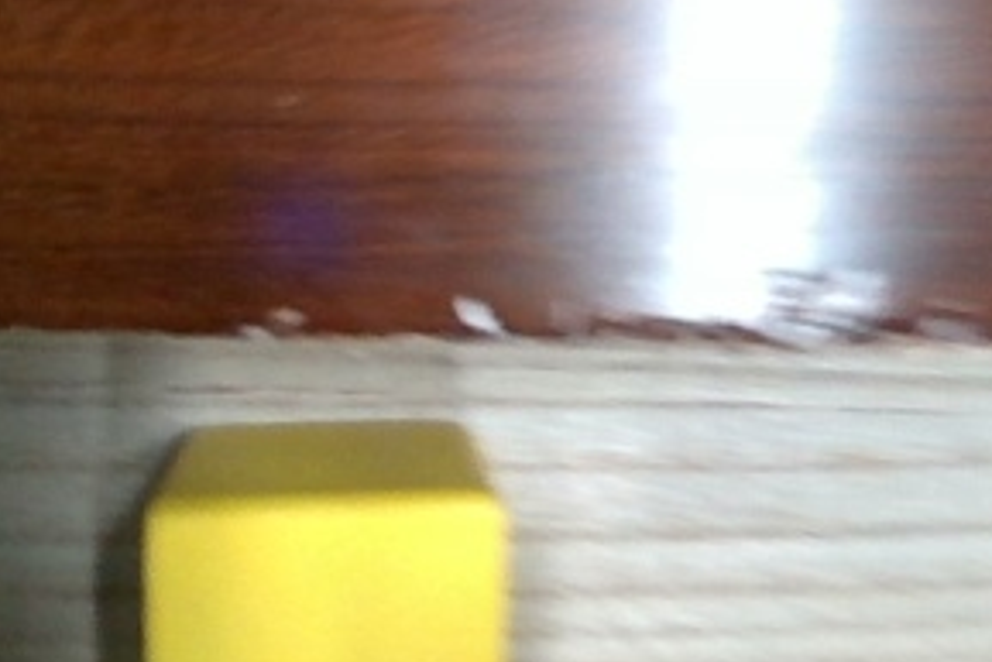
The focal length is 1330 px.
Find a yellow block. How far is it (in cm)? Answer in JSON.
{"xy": [320, 560], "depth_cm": 17.9}
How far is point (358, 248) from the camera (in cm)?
14.1
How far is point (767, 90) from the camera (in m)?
0.15
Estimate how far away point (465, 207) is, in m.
0.14
